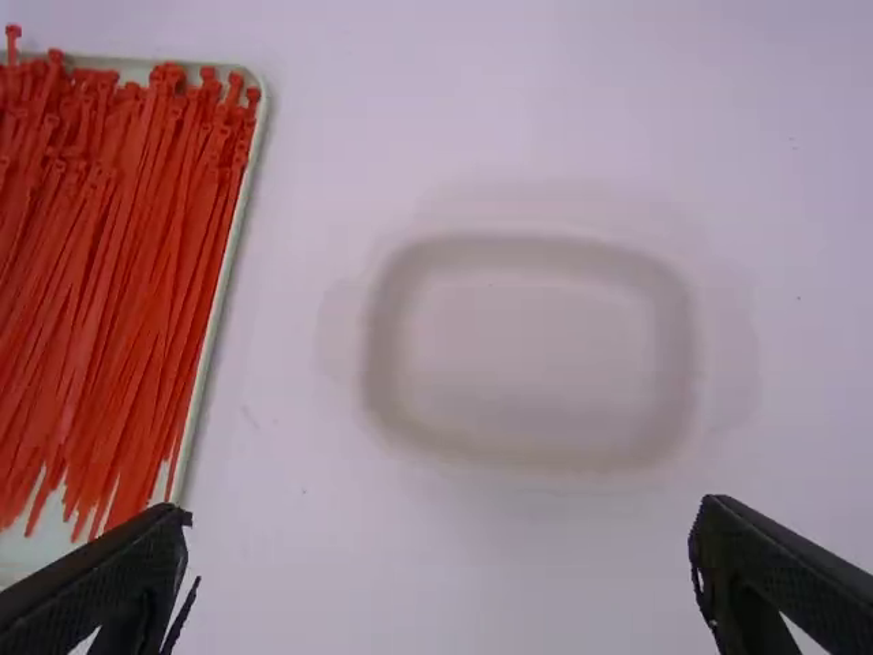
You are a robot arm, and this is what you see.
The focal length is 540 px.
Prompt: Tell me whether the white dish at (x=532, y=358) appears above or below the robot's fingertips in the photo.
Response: above

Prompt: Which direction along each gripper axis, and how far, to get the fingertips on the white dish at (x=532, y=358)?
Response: 56 mm to the right, 84 mm down and 220 mm forward

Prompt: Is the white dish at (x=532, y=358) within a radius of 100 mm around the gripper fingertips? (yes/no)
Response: no

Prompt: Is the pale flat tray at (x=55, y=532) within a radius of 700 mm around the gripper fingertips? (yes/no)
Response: yes

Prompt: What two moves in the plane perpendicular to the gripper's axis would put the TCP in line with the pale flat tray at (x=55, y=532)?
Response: 247 mm to the left and 190 mm down

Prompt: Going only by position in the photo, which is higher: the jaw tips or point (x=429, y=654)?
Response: the jaw tips

